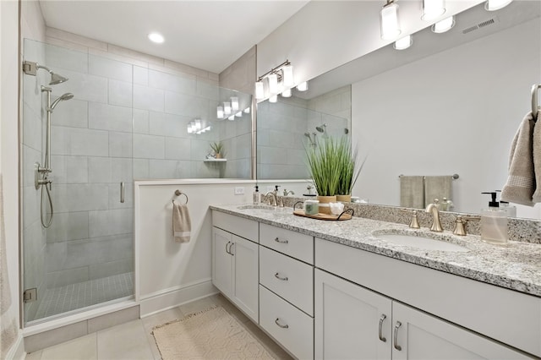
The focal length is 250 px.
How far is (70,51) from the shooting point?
205 cm

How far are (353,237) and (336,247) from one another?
9 centimetres

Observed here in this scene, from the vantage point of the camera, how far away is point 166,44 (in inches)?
107

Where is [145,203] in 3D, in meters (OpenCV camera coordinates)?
(-1.02, 0.19, 2.04)

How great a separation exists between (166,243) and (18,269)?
90cm

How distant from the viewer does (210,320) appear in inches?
75.5

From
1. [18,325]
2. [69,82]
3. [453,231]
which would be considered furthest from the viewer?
[69,82]

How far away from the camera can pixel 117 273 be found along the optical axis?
2307mm

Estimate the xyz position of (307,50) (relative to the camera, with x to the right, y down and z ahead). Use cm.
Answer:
(32, -113, 218)

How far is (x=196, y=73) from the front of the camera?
3293mm

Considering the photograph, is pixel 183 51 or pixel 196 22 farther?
pixel 183 51

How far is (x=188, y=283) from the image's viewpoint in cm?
223

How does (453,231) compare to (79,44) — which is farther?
(79,44)

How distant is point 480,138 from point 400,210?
0.52 meters

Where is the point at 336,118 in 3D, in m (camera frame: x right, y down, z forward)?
(0.49, -0.46, 1.85)

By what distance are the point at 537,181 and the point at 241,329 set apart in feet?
5.96

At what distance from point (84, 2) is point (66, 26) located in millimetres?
533

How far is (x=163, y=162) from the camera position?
257 cm

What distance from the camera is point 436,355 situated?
802 millimetres

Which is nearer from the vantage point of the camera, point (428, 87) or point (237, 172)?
point (428, 87)

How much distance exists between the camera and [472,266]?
29.0 inches

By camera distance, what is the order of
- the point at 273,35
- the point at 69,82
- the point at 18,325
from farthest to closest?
the point at 273,35, the point at 69,82, the point at 18,325

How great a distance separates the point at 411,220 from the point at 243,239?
1.10m
